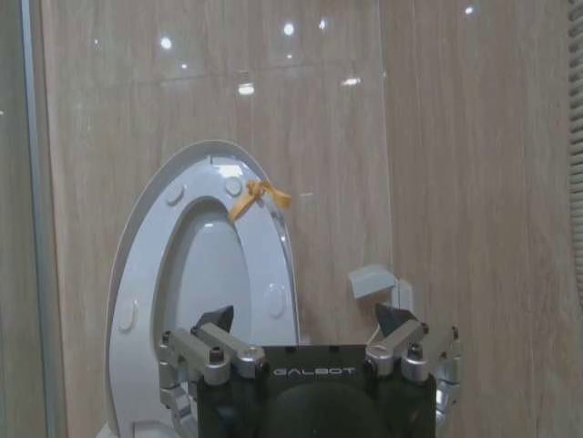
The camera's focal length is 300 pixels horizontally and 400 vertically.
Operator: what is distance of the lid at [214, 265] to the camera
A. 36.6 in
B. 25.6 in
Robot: B
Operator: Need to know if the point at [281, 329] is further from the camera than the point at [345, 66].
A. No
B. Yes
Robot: A
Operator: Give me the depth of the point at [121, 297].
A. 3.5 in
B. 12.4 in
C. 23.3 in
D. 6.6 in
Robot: C
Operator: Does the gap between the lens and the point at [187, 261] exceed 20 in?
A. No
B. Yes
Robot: B
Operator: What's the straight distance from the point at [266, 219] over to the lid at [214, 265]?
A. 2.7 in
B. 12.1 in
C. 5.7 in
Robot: C
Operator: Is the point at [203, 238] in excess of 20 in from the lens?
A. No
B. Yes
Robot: B
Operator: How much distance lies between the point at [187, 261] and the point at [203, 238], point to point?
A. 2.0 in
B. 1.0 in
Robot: A
